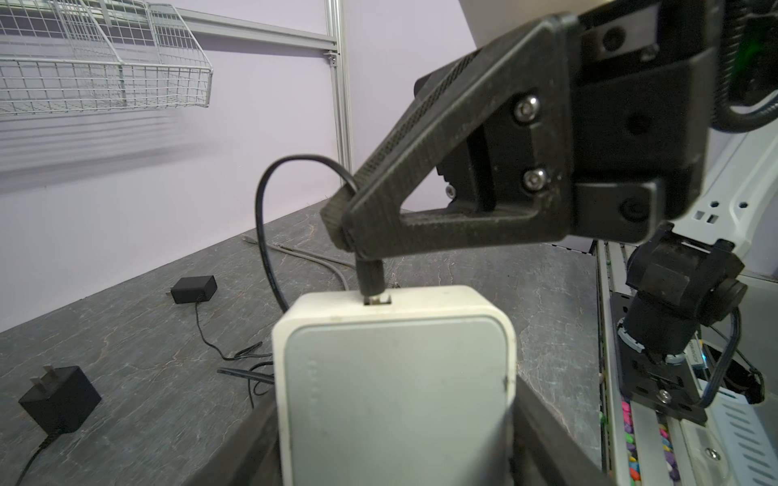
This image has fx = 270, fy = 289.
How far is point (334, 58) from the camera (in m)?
0.785
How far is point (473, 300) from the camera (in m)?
0.086
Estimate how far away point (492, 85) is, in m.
0.078
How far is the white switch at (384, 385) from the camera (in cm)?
7.8
